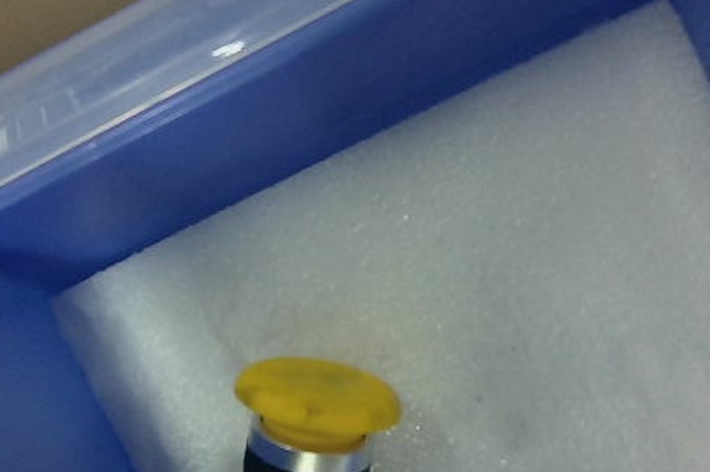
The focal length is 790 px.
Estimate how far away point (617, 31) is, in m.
0.191
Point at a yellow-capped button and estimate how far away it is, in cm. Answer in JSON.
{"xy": [320, 406], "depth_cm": 17.5}
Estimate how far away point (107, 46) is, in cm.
17.3
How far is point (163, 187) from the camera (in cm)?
18.3
